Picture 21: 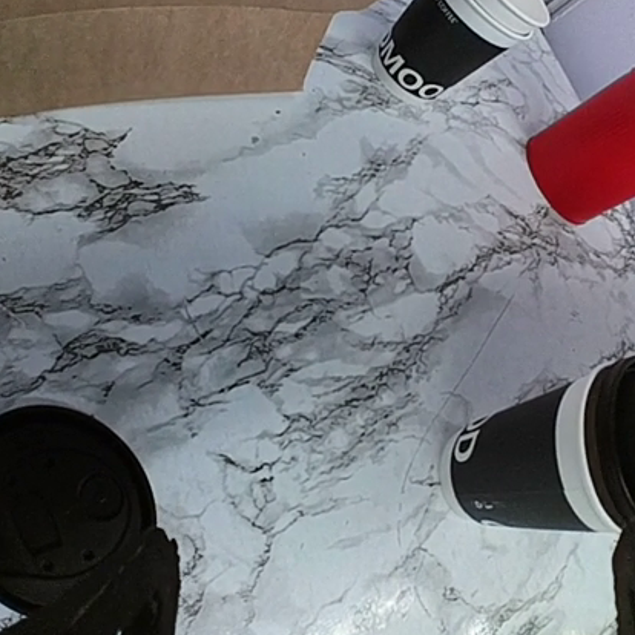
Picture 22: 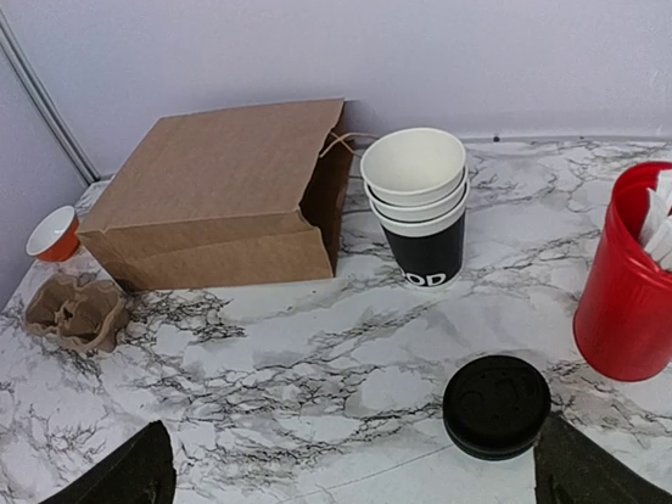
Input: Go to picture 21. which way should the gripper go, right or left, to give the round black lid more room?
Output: right
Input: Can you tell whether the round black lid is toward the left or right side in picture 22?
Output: right
